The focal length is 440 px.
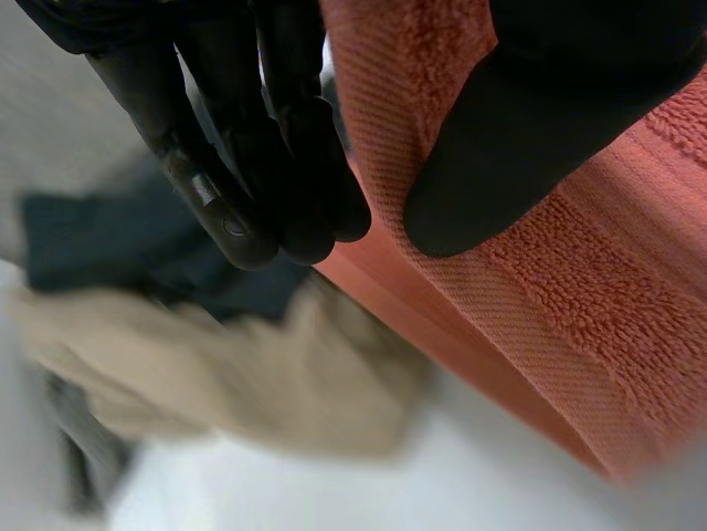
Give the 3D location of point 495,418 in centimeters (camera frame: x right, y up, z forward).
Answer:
(6.9, -7.3, 21.2)

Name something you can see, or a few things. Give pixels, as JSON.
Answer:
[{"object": "orange towel", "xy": [597, 288]}]

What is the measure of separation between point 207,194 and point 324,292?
0.509ft

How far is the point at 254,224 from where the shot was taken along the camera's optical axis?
113 mm

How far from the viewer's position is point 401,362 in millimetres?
238

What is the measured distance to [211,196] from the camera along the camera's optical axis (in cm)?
11.1

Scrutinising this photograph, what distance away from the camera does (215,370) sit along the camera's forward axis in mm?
256

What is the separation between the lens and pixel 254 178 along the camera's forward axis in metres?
0.117

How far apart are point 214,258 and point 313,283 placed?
0.074 meters

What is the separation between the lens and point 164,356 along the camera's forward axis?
0.861 ft

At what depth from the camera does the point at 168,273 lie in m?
0.308

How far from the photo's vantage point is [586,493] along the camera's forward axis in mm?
181

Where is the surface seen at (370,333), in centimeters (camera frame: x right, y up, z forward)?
(0.9, -3.6, 24.6)
